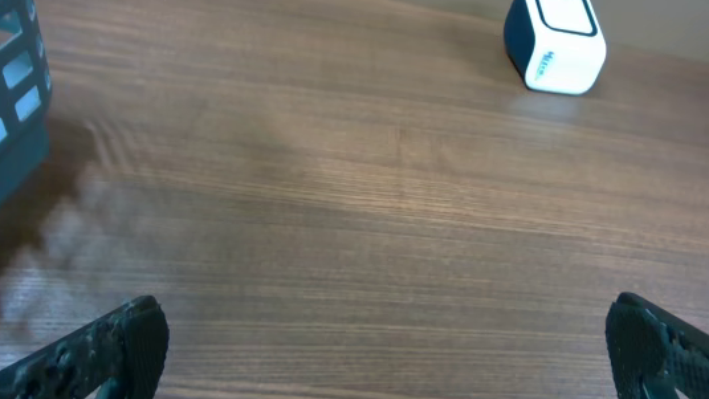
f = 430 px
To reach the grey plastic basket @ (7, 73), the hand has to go left.
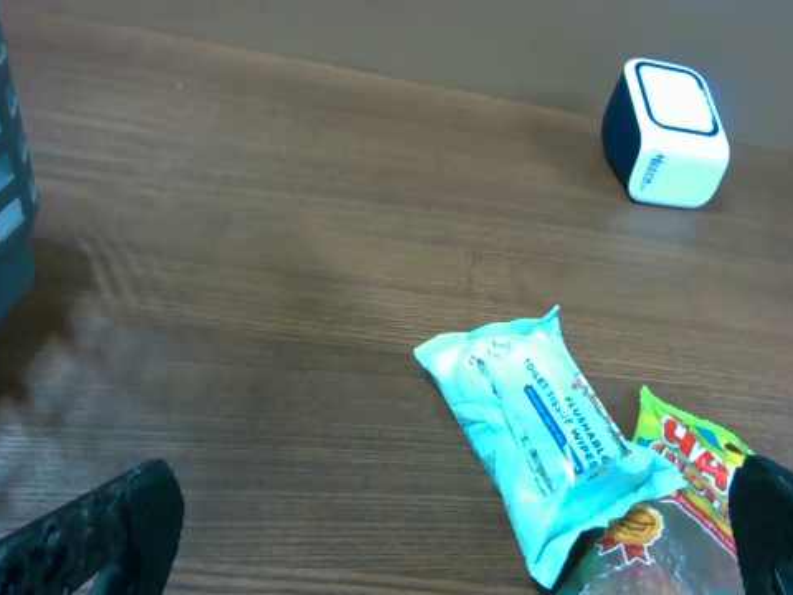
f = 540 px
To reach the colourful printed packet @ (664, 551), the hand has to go right.
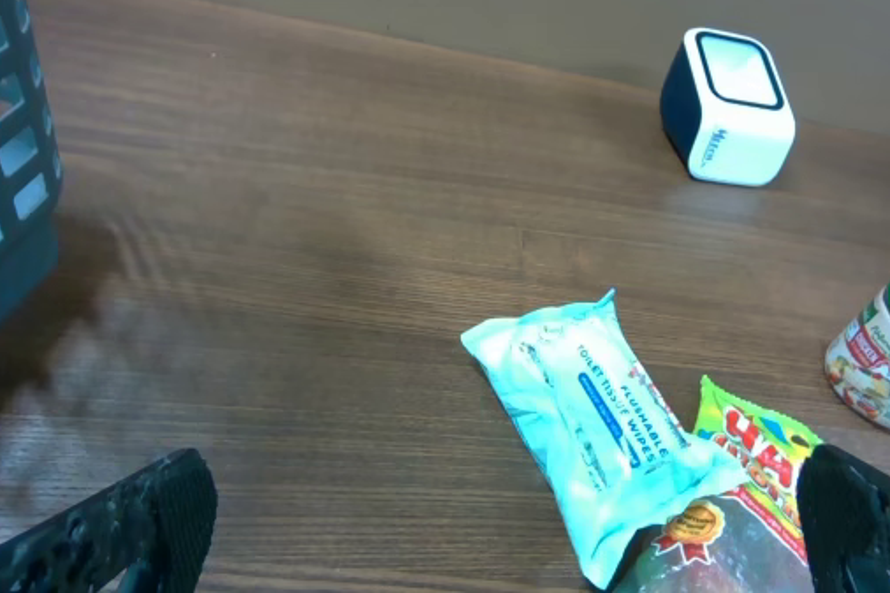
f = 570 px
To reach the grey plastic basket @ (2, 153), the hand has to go left.
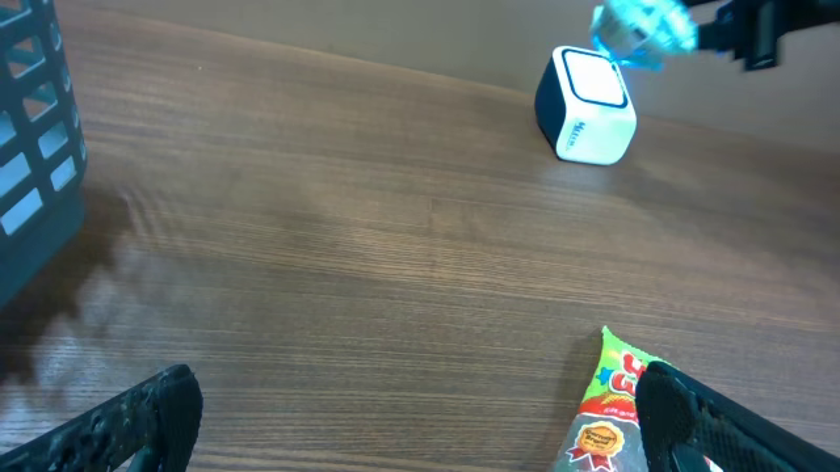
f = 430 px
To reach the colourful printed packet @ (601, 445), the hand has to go right.
